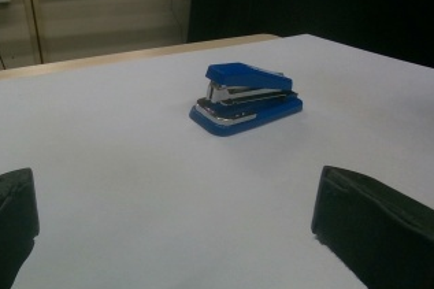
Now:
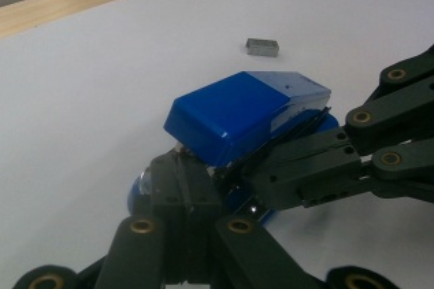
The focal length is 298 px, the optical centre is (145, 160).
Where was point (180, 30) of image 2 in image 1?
hidden
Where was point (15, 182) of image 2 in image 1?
[140, 103]
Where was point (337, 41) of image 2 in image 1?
[325, 79]
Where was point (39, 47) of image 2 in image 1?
[151, 64]
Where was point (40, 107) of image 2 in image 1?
[151, 84]
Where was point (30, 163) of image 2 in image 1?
[147, 99]
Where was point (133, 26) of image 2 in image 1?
[202, 62]
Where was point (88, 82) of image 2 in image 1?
[175, 79]
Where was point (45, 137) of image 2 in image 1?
[153, 93]
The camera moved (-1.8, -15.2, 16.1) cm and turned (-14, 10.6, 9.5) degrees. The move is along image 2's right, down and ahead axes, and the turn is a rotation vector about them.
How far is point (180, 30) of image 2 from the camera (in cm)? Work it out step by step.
In image 1: hidden, so can't triangulate
Estimated depth ~ 25.8 cm
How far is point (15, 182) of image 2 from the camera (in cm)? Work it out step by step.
In image 1: (140, 103)
Lens distortion: small
With the camera's turn undone = (140, 103) rotated by (14, -10.6, -9.5) degrees = (64, 26)
Parallax in y = 26 - 182 = -156 px
Pixels from centre = 26 - 160 = -134 px
Depth = (focal length * move down - pixels from centre * move ahead) / parallax = (298 * (-15.2) - (-134) * 16.1) / (-156) = (-4529.6 - (-2157.4)) / (-156) = -2372.2 / (-156) = 15.2 cm
